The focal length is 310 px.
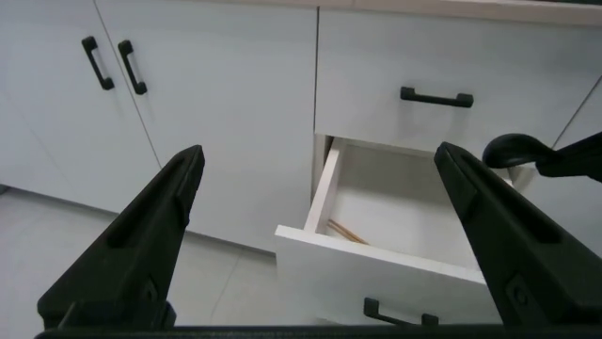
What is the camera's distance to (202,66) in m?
0.534

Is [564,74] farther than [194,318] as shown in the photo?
No

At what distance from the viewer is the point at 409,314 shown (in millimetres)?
451

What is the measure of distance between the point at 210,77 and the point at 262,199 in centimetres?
29.1

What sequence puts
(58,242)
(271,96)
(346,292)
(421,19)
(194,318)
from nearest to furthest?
(421,19), (346,292), (271,96), (194,318), (58,242)

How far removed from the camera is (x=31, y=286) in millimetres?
869

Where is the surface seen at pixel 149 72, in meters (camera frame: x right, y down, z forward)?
(-0.279, -0.191, 0.570)

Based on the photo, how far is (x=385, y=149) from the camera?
0.771m

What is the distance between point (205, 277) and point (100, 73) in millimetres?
580

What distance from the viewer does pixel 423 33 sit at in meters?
0.416

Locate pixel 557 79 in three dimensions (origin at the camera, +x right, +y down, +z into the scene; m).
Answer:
(0.346, -0.129, 0.412)

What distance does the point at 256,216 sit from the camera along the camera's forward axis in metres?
0.753

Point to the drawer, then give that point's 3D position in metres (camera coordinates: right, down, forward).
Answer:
(376,254), at (0.096, 0.100, 0.387)

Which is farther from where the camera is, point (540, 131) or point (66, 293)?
point (540, 131)

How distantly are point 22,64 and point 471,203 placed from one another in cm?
87.1

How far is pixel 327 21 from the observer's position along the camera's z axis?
17.16 inches

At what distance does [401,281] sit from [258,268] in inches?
22.51

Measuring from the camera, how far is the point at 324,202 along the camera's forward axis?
52.0cm
